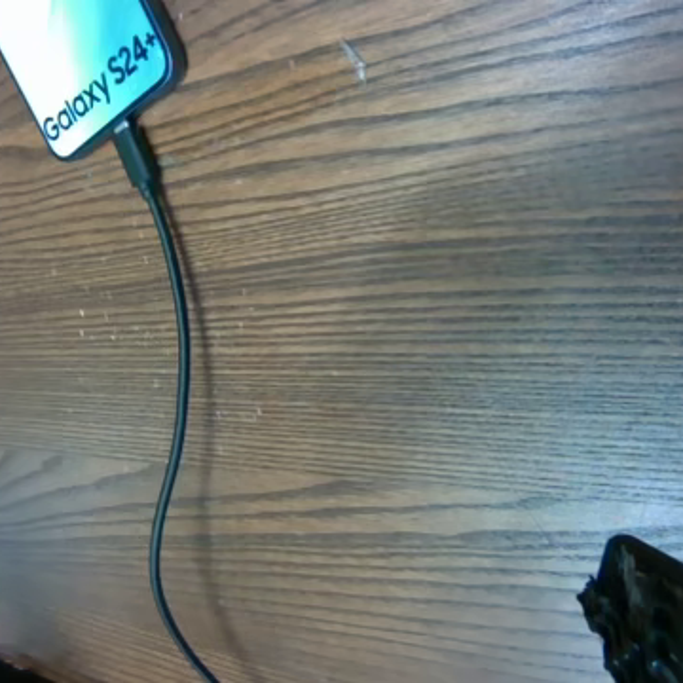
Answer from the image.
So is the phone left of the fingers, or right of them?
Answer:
Left.
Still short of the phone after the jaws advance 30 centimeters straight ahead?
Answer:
No.
